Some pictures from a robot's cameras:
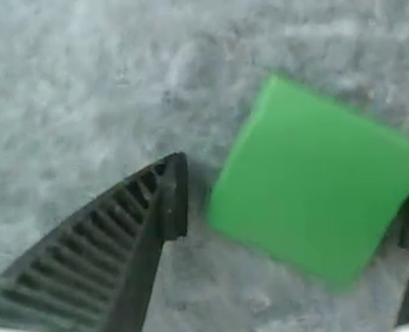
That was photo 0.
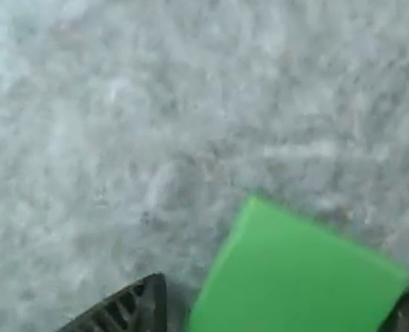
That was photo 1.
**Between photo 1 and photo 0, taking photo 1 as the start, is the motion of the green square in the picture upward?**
Yes

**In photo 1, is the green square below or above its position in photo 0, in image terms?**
Below

